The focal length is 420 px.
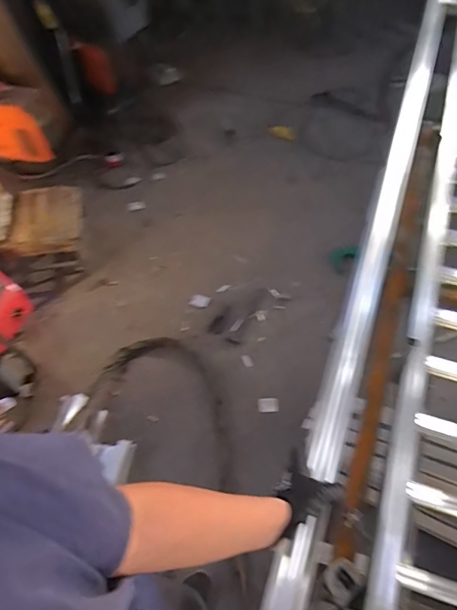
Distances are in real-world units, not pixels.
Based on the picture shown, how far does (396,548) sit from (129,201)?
2056 mm

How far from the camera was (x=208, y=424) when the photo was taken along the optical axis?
1620mm

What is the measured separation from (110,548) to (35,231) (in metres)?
1.871

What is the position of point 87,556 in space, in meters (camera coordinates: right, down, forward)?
(-0.114, 0.205, 0.340)

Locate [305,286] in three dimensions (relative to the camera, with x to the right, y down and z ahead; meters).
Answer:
(0.361, -0.081, 1.971)

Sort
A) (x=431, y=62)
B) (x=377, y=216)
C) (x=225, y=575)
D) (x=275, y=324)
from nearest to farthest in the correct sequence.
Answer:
(x=377, y=216) < (x=225, y=575) < (x=431, y=62) < (x=275, y=324)

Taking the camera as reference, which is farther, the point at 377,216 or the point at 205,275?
the point at 205,275

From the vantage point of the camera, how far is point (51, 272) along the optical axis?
198.5 cm

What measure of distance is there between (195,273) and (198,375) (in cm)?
51.7

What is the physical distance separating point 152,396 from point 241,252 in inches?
32.46

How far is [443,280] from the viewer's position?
38.61 inches

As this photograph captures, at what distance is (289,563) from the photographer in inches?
23.41

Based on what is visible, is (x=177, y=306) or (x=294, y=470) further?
(x=177, y=306)

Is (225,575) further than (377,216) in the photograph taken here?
Yes

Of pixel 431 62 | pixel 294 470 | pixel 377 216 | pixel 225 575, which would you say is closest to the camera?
pixel 294 470

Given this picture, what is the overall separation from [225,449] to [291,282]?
831mm

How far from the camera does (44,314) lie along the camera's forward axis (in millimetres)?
1950

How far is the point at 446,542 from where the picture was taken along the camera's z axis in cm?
117.0

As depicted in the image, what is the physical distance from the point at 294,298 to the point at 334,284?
0.640 ft

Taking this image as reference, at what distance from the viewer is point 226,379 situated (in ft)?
5.605

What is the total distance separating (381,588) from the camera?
0.585 meters

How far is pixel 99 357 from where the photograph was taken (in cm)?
174.5

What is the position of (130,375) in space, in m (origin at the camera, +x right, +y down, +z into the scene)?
(-0.387, 0.293, 1.737)
